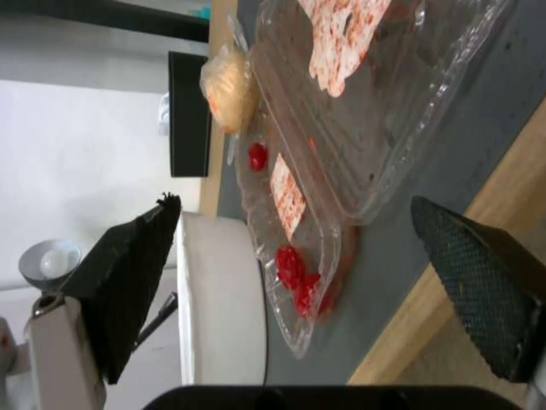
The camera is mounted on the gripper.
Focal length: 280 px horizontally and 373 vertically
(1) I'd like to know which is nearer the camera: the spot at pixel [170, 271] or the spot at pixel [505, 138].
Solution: the spot at pixel [505, 138]
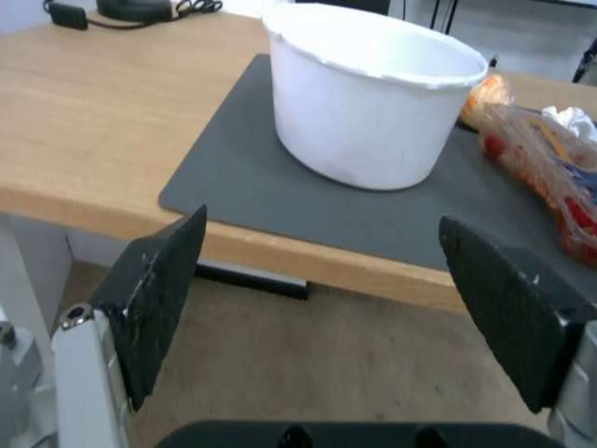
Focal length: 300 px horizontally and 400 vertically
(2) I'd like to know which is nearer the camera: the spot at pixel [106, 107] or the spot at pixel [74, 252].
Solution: the spot at pixel [106, 107]
